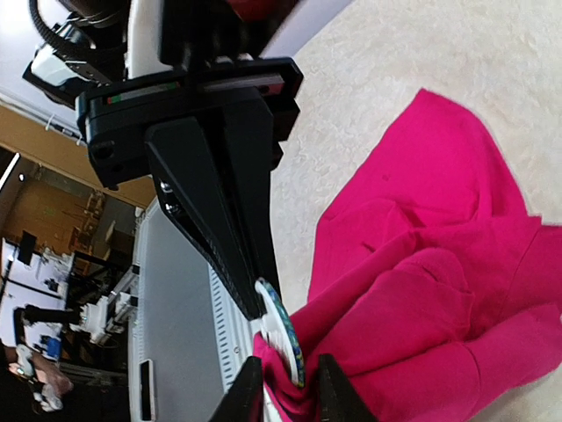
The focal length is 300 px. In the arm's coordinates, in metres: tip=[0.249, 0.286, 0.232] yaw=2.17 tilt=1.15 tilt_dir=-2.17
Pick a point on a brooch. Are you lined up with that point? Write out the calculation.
Brooch: at (285, 338)
Spot straight below the gripper: (286, 365)
Offset right in the image ≈ 0.010 m
Offset up in the image ≈ 0.008 m
Image right, in the arm's axes = (cos(yaw), sin(yaw)) = (cos(2.17), sin(2.17)) = (-0.564, 0.826)
Image up, in the arm's axes = (-sin(yaw), cos(yaw)) = (-0.826, -0.564)
Move = offset right · image right + offset up · image up = 0.010 · (-0.564, 0.826) + 0.008 · (-0.826, -0.564) = (-0.012, 0.004) m
New position = tip + move = (0.249, 0.286) + (-0.012, 0.004) = (0.237, 0.290) m
Length of the move = √((-0.012)² + 0.004²) = 0.013 m
Lined up (within 0.02 m)? 0.013 < 0.02, so yes
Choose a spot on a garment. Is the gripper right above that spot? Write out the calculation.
Garment: at (439, 264)
Spot straight below the gripper: (286, 365)
Offset right in the image ≈ 0.045 m
Offset up in the image ≈ 0.049 m
Image right, in the arm's axes = (cos(yaw), sin(yaw)) = (cos(2.17), sin(2.17)) = (-0.564, 0.826)
Image up, in the arm's axes = (-sin(yaw), cos(yaw)) = (-0.826, -0.564)
Move = offset right · image right + offset up · image up = 0.045 · (-0.564, 0.826) + 0.049 · (-0.826, -0.564) = (-0.066, 0.010) m
New position = tip + move = (0.249, 0.286) + (-0.066, 0.010) = (0.183, 0.296) m
Length of the move = √((-0.066)² + 0.010²) = 0.067 m
Lined up (within 0.02 m)? 0.067 ≥ 0.02, so no
